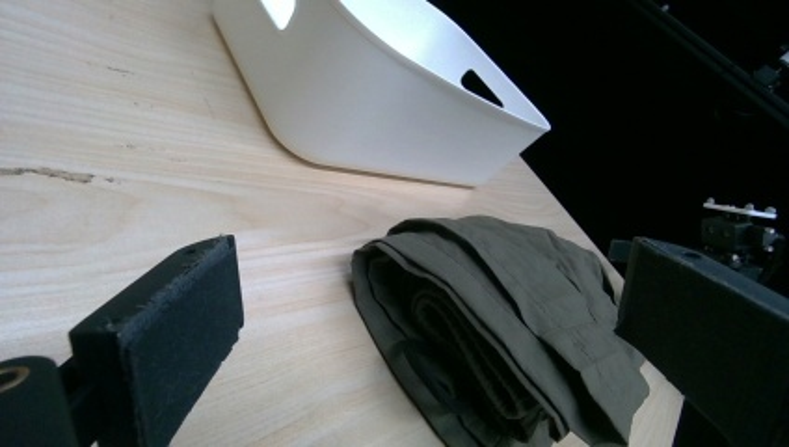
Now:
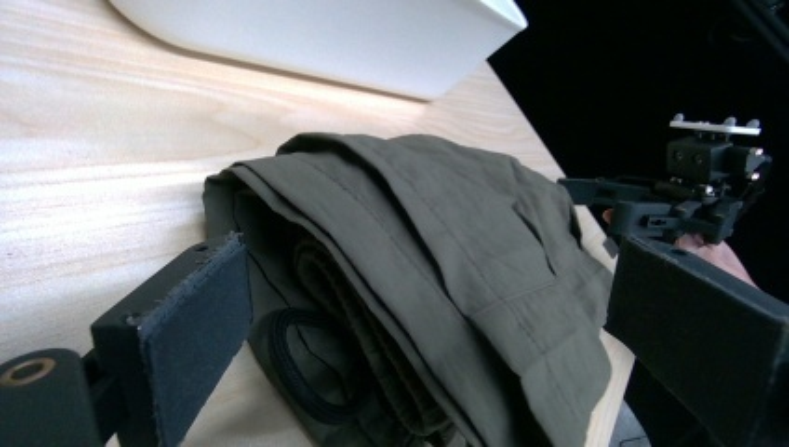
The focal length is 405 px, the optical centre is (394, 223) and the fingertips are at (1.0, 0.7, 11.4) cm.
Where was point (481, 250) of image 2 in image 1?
[540, 295]
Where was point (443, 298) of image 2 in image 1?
[521, 324]
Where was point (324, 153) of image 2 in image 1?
[426, 232]
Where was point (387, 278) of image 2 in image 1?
[486, 310]
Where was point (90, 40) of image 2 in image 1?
[269, 164]
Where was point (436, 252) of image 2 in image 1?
[513, 295]
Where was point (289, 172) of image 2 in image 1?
[410, 245]
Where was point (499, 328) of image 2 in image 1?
[561, 344]
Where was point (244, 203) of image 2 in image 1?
[375, 267]
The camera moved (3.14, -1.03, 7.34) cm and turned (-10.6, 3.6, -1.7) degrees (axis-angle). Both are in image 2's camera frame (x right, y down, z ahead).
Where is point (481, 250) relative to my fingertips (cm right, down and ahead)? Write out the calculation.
Same point in image 1: (540, 295)
Lens distortion: small
Without the rotation = (540, 295) rotated by (10.6, -3.6, 1.7) degrees = (509, 222)
Shift in x = 509 - 481 = 28 px
Pixels from centre = 509 - 394 = 115 px
Depth = (focal length * move right - pixels from centre * move ahead) / shift = (405 * 3.14 - 115 * 7.34) / 28 = (1271.7 - 844.1) / 28 = 427.6 / 28 = 15.3 cm
Right of the camera = (x - centre x) * depth / focal length = (481 - 394) * 15.3 / 405 = 3.3 cm
Down from the camera = (y - centre y) * depth / focal length = (250 - 223) * 15.3 / 405 = 1.0 cm
Offset = (right, down, depth) - fingertips = (3.3, 1.0, 15.3) - (1.0, 0.7, 11.4) = (2.3, 0.3, 3.9) cm
Between the fingers? no
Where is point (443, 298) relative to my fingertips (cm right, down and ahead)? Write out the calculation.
Same point in image 1: (521, 324)
Lens distortion: small
Without the rotation = (521, 324) rotated by (10.6, -3.6, 1.7) degrees = (489, 249)
Shift in y = 249 - 298 = -49 px
Pixels from centre = 249 - 223 = 26 px
Depth = (focal length * move down - pixels from centre * move ahead) / shift = (405 * (-1.03) - 26 * 7.34) / (-49) = (-417.15 - 190.84) / (-49) = -607.99 / (-49) = 12.4 cm
Right of the camera = (x - centre x) * depth / focal length = (443 - 394) * 12.4 / 405 = 1.5 cm
Down from the camera = (y - centre y) * depth / focal length = (298 - 223) * 12.4 / 405 = 2.3 cm
Offset = (right, down, depth) - fingertips = (1.5, 2.3, 12.4) - (1.0, 0.7, 11.4) = (0.5, 1.6, 1.0) cm
Between the fingers? maybe
